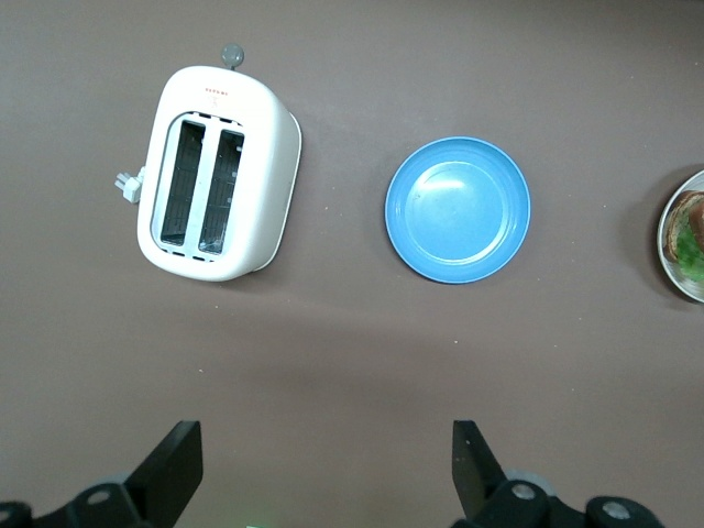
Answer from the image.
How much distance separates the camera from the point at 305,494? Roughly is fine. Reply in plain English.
About 66cm from the camera.
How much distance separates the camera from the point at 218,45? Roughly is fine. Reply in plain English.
About 58cm from the camera.
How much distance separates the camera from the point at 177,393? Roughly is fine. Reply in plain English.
About 64cm from the camera.
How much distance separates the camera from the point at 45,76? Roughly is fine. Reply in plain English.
About 58cm from the camera.
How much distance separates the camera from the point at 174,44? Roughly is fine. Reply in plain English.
About 58cm from the camera.
